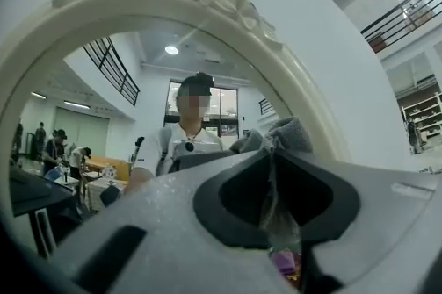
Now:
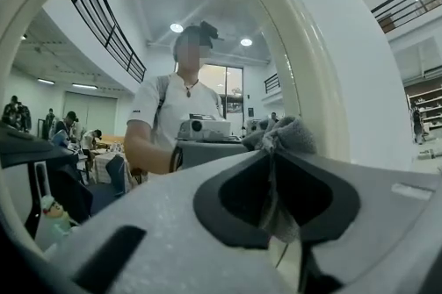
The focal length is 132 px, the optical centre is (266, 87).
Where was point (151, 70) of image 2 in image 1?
[145, 92]
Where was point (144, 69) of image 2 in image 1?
[137, 90]
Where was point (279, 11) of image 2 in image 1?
[313, 134]
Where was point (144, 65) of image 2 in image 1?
[138, 86]
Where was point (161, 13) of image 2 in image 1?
[156, 35]
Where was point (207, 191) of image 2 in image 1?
on the gripper
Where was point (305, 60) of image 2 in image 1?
hidden
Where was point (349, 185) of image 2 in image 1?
on the gripper
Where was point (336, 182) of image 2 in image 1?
on the gripper
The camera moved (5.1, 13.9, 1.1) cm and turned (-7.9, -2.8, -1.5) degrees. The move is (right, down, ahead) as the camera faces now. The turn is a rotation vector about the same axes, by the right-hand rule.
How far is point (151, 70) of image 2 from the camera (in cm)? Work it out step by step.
Match in image 1: (145, 92)
Lens distortion: too large to triangulate
Depth by eye ≈ 444.6 cm
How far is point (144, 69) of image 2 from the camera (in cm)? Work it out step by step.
Match in image 1: (137, 90)
Lens distortion: too large to triangulate
Depth by eye ≈ 426.3 cm
